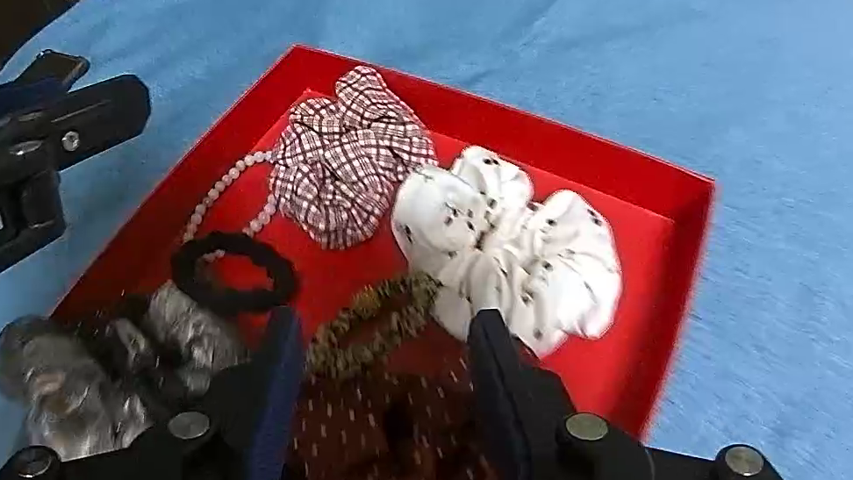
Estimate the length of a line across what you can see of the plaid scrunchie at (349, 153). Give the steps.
Real span ≈ 8.0 cm
Edge pixels: (291, 218), (397, 96)
Span in pixels = √((397 − 291)² + (218 − 96)²) = 162 px
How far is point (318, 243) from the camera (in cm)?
24.3
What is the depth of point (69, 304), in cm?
21.0
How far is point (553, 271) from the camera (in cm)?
19.7
